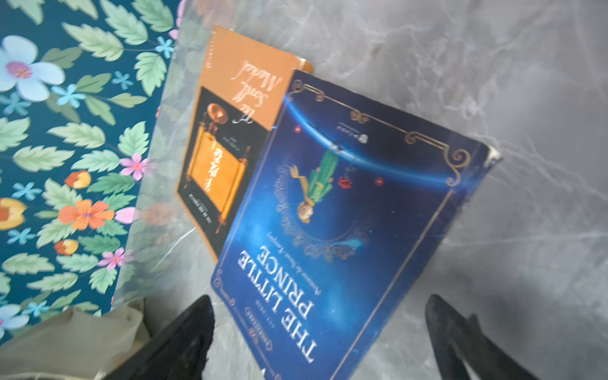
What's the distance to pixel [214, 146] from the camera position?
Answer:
Roughly 251 millimeters.
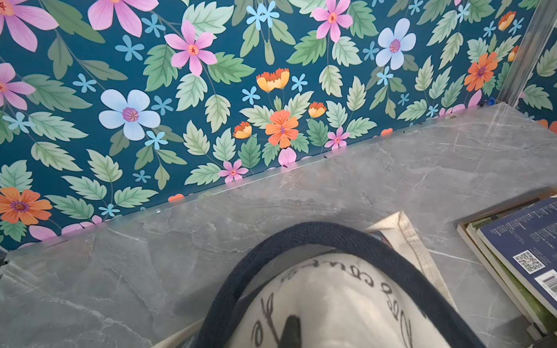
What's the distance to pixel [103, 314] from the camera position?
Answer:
Roughly 439 millimeters.
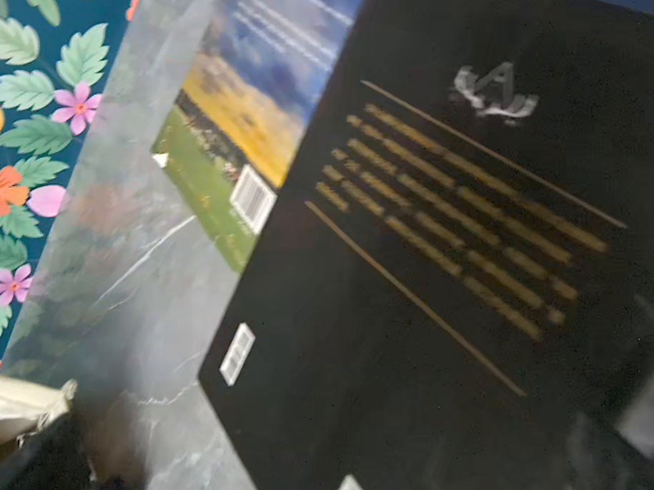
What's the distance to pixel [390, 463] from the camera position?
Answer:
Roughly 176 millimeters.
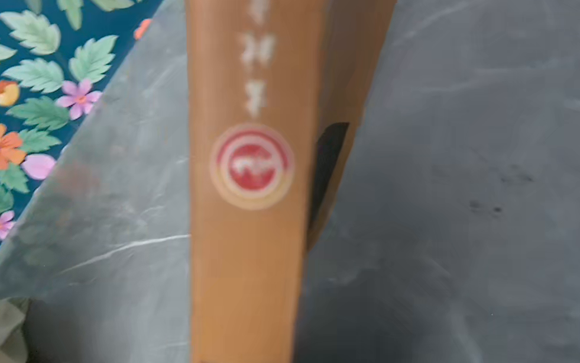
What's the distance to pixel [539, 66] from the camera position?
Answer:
Roughly 209 millimeters.
